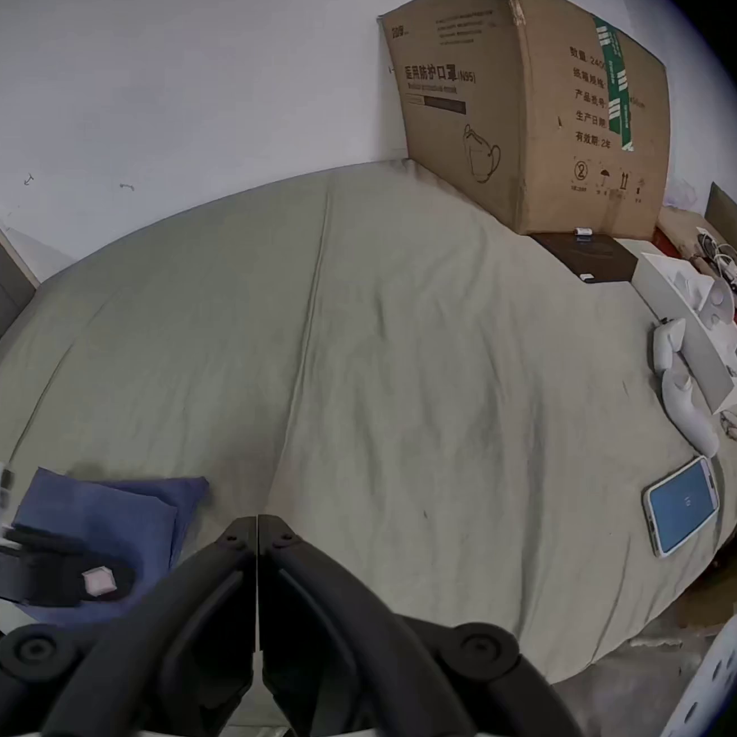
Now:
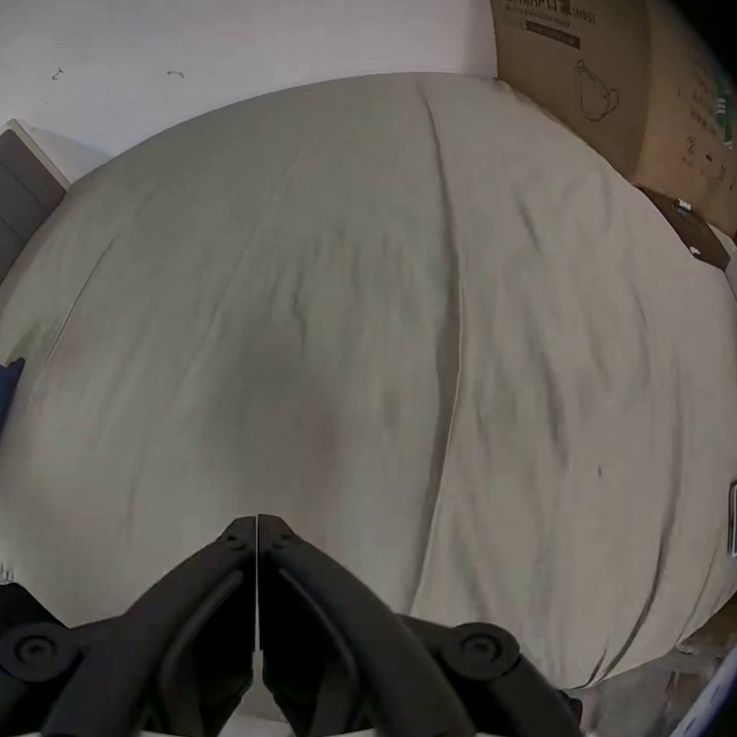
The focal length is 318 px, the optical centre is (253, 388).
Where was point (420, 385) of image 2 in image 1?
[258, 464]
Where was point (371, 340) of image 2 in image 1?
[229, 433]
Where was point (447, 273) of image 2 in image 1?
[295, 373]
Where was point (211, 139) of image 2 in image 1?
[152, 254]
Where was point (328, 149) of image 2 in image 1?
[233, 267]
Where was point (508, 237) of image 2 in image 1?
[357, 330]
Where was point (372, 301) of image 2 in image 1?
[234, 403]
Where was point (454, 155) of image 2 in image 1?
[333, 258]
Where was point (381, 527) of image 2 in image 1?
hidden
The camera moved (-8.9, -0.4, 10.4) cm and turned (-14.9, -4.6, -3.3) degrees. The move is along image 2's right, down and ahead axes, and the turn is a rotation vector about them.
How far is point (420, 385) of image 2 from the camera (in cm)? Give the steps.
In image 1: (258, 464)
Lens distortion: too large to triangulate
Estimated depth ≈ 20.5 cm
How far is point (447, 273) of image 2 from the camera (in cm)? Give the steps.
In image 1: (295, 373)
Lens distortion: too large to triangulate
Estimated depth ≈ 23.1 cm
